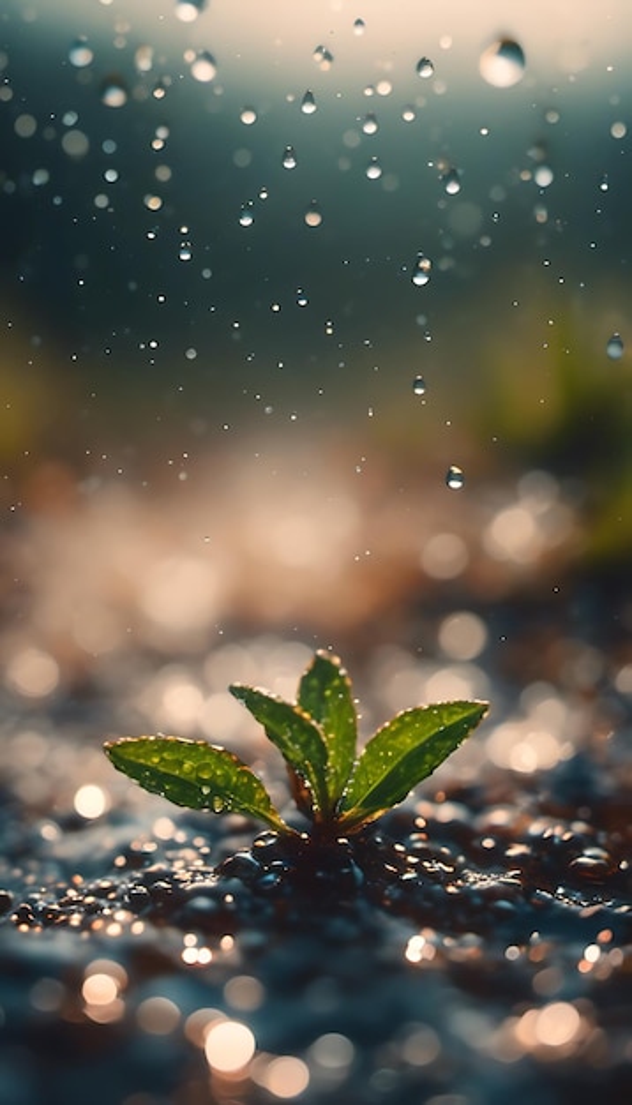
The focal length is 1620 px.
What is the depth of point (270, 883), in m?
0.26
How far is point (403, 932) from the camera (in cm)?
24.7
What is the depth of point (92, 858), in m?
0.28
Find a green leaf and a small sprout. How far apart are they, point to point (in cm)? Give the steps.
Green leaf: pixel (195, 775), depth ~ 26.4 cm
Small sprout: pixel (306, 754), depth ~ 26.5 cm
Offset across the image ~ 1.8 cm
Depth offset = 26.5 - 26.4 = 0.1 cm
Straight-line distance = sqrt(offset across the image**2 + depth offset**2) = sqrt(1.8**2 + 0.1**2) = 1.8 cm
